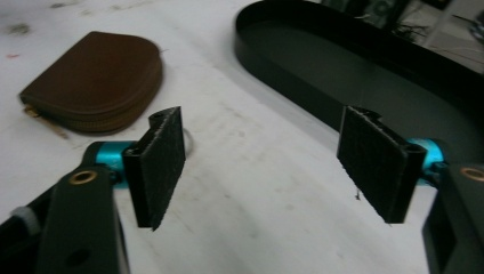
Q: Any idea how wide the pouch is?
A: 4.3 inches.
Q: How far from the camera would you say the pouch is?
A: 7.8 inches.
